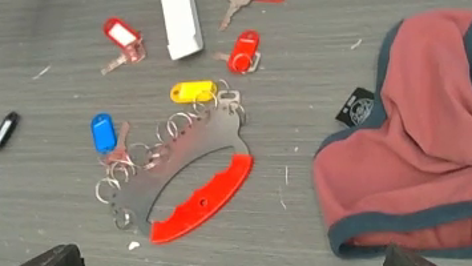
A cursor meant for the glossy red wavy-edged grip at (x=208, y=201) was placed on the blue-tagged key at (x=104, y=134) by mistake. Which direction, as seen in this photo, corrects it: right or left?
right
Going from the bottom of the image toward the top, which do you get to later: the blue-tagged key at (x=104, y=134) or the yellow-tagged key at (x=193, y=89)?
the yellow-tagged key
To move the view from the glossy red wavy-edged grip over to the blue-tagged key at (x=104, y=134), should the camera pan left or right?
left
